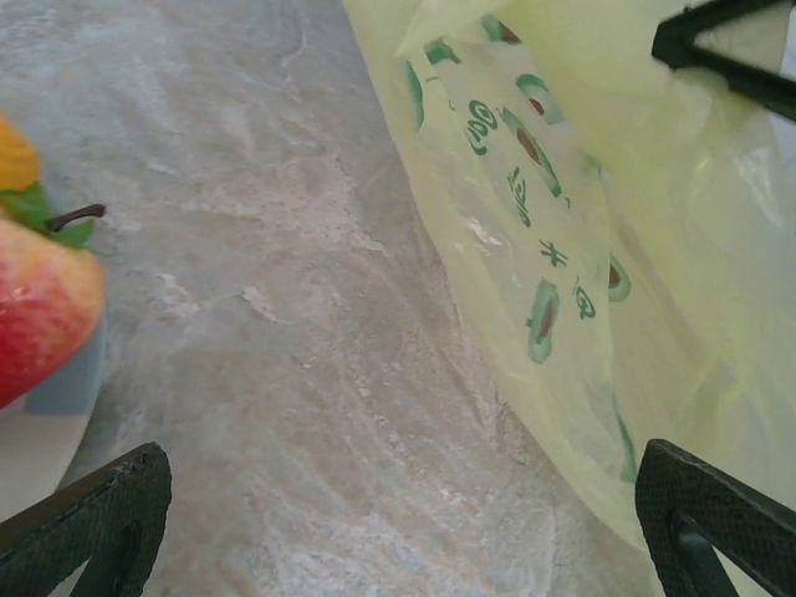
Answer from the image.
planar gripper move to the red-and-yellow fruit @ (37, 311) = left: 111 millimeters; up: 2 millimeters
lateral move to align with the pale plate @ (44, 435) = left: 124 millimeters
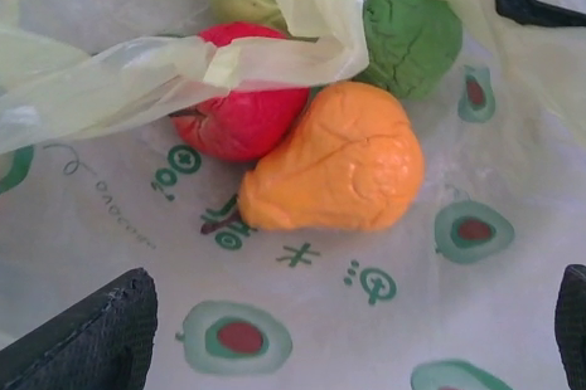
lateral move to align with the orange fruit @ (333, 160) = left: 9 millimeters
